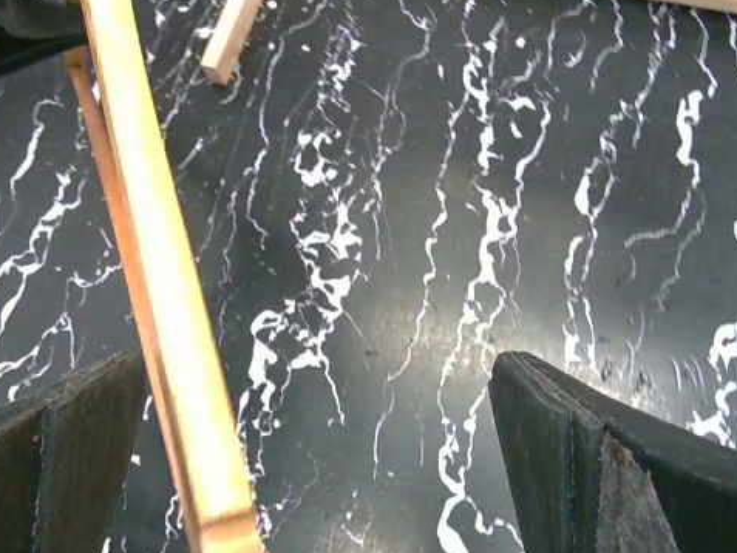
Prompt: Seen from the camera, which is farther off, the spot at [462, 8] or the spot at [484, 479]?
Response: the spot at [462, 8]

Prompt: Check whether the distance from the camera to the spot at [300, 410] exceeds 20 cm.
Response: yep

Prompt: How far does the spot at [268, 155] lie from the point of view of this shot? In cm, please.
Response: It's roughly 43.8 cm from the lens.

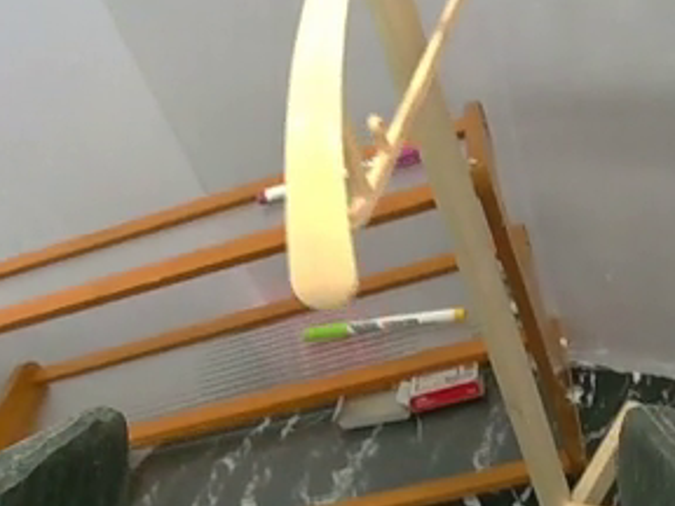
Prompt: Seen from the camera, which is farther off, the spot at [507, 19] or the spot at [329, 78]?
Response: the spot at [507, 19]

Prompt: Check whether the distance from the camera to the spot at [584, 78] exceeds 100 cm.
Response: nope

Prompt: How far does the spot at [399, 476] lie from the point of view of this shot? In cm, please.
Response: It's roughly 81.4 cm from the lens.

